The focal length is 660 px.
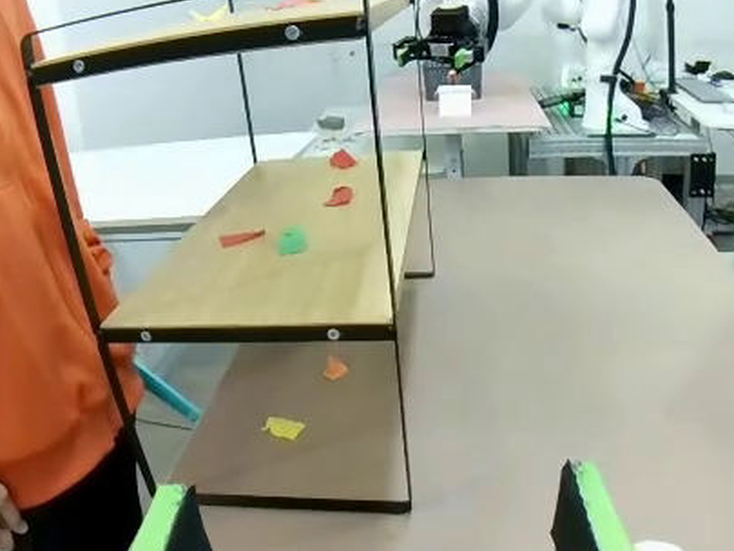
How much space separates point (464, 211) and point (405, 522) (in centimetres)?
64.2

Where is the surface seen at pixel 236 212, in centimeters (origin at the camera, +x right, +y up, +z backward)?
(-12.2, 5.9, -60.7)

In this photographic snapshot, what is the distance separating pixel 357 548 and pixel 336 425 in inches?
5.71

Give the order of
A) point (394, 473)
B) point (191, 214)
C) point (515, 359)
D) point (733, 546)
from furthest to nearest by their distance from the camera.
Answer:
point (191, 214)
point (515, 359)
point (394, 473)
point (733, 546)

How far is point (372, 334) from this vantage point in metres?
0.40

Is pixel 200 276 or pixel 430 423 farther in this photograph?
pixel 430 423

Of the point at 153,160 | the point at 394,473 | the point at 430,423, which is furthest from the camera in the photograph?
the point at 153,160

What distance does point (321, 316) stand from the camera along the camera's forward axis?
405 millimetres

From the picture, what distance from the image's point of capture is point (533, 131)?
1.89m

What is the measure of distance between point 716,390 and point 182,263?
1.609 ft

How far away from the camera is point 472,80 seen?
218.6 cm

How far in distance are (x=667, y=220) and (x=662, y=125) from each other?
130.8cm

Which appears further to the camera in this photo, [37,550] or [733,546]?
[37,550]

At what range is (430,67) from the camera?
2.25 metres

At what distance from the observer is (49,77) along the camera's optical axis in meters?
0.34

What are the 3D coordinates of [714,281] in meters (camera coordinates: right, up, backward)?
(0.432, -0.005, -0.737)

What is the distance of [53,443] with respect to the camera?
62.4 cm

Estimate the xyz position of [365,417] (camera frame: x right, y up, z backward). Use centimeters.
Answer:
(-0.1, -12.5, -57.1)

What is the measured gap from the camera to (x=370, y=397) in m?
0.60

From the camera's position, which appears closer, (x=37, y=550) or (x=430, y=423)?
(x=430, y=423)

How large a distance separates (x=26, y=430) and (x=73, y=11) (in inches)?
67.13

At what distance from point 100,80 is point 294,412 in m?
1.84

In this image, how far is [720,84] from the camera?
2471 mm
